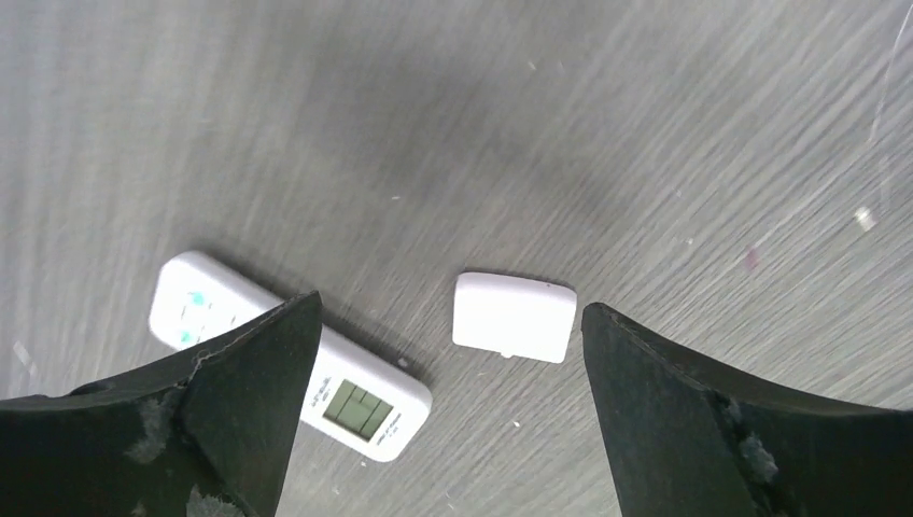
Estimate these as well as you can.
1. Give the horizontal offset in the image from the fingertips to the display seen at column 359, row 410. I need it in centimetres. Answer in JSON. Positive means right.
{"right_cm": -4.3}
